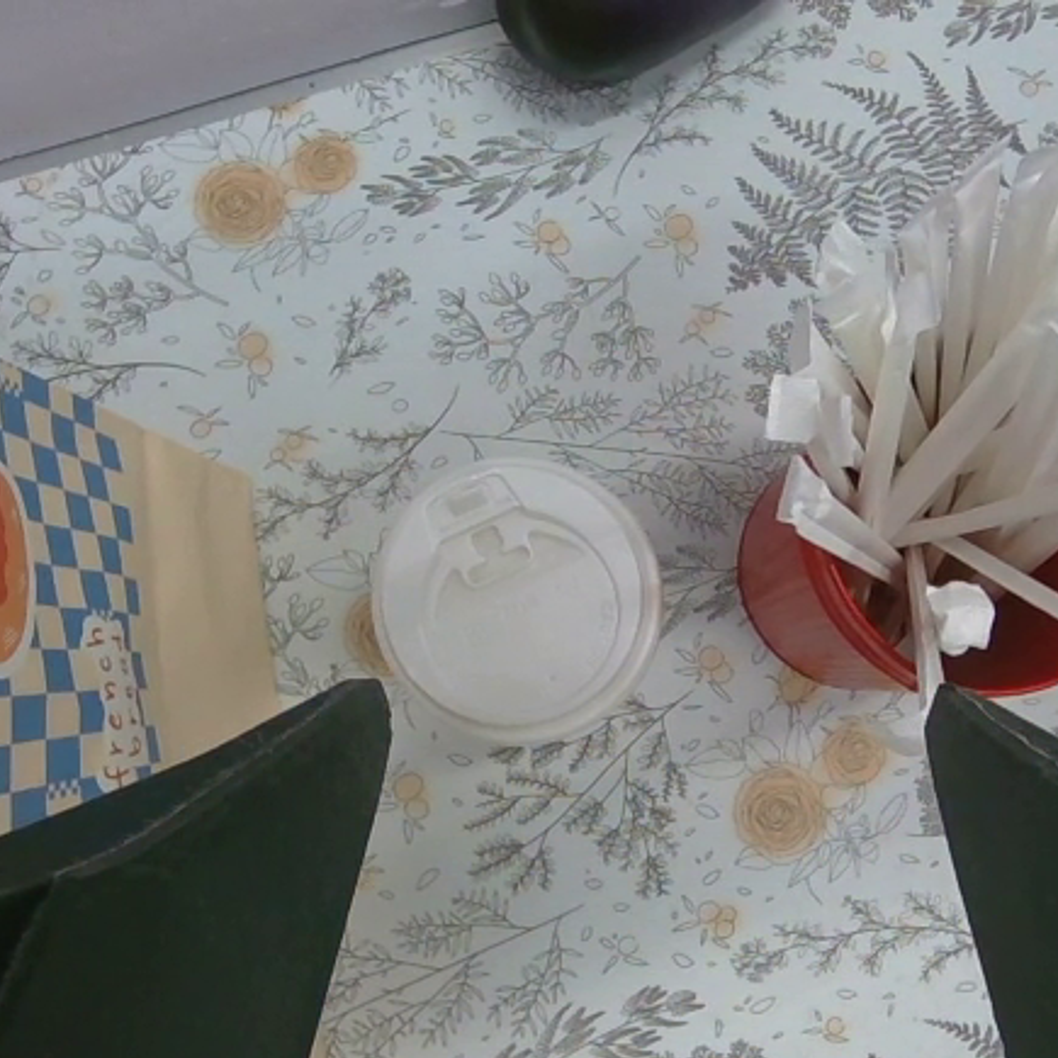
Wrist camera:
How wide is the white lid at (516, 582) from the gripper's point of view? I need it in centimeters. approx. 8.5 cm
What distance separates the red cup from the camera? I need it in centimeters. approx. 28.2 cm
